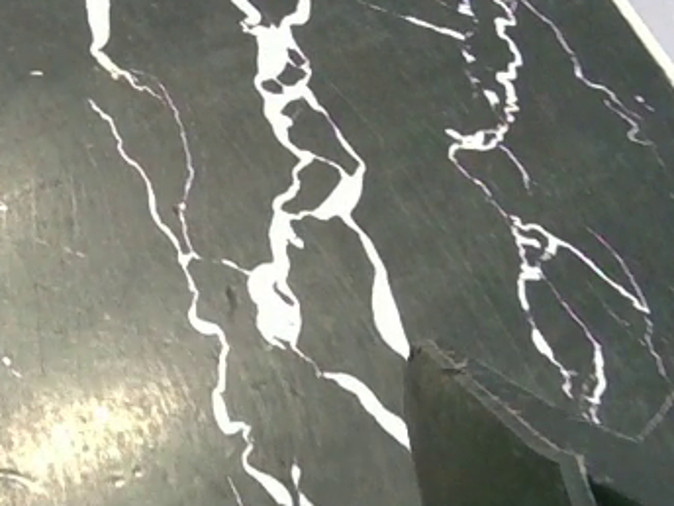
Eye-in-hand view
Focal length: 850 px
The camera's distance to the spot at (210, 0) is greater than its distance to the spot at (263, 475) by 4.2 cm.
The camera is separated from the spot at (649, 181) by 25.3 cm.
The distance from the camera to the spot at (114, 161) comes out to 20.8 cm.
Seen from the camera, the spot at (651, 8) lies at a depth of 27.6 cm.
Looking through the camera, the spot at (63, 446) is about 18.1 cm away.
The depth at the spot at (486, 173) is 23.8 cm.
The spot at (114, 161) and the spot at (649, 181) are 14.9 cm apart.
The segment joining the spot at (263, 475) and the spot at (63, 446) has a length of 4.5 cm.
